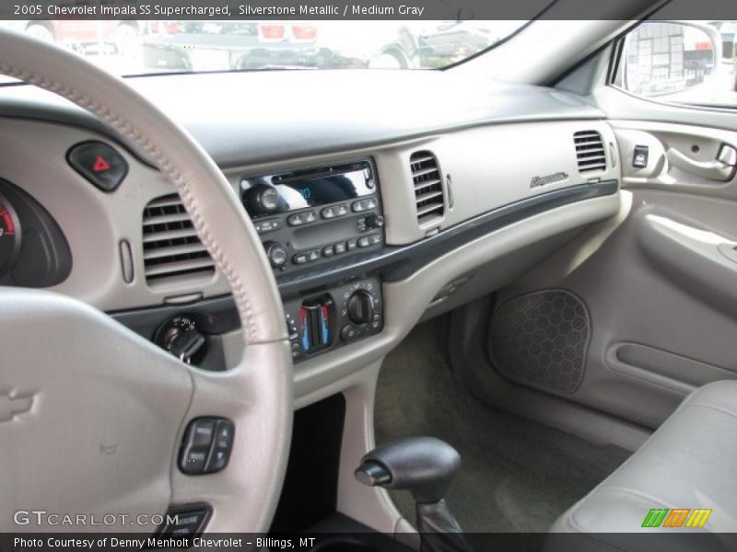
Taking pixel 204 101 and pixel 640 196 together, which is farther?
pixel 640 196

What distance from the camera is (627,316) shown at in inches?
86.8

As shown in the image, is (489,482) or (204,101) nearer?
(204,101)

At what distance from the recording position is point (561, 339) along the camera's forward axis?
7.66ft

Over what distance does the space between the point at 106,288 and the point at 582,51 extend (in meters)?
1.68

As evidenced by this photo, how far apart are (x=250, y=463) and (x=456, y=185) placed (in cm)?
98

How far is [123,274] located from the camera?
1.03 m

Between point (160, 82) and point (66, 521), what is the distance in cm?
99

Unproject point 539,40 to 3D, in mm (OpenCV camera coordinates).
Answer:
(479, -660, 2211)

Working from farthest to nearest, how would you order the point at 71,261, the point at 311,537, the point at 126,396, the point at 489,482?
1. the point at 489,482
2. the point at 311,537
3. the point at 71,261
4. the point at 126,396

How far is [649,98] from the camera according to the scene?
2.29m

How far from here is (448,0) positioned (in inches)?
73.8

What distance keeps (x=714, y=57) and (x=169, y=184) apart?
5.76ft

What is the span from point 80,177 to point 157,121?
305 mm

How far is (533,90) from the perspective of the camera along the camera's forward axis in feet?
7.15

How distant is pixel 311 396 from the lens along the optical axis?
4.59 feet

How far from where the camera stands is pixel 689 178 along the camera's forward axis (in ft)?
7.06

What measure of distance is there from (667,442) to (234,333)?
858 mm

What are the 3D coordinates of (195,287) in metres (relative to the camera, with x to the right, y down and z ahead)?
(-0.24, 0.02, 1.11)

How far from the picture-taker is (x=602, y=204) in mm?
2186

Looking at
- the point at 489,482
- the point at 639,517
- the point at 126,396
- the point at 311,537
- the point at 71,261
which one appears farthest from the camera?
the point at 489,482

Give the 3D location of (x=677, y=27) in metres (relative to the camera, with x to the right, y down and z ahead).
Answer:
(0.86, -0.70, 2.21)

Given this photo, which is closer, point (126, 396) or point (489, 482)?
point (126, 396)
